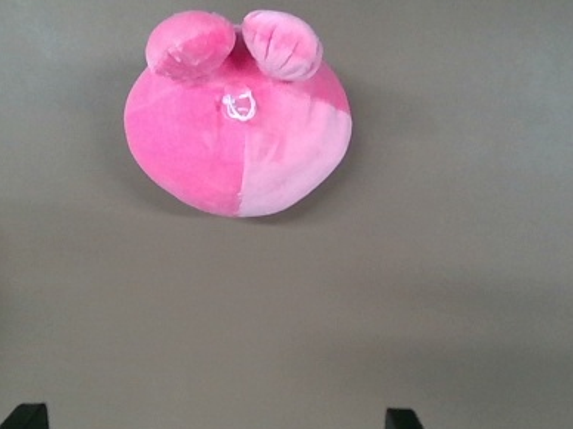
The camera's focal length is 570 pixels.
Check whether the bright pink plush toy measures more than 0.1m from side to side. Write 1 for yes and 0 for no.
1
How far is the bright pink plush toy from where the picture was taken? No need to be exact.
The camera is 0.40m from the bright pink plush toy.
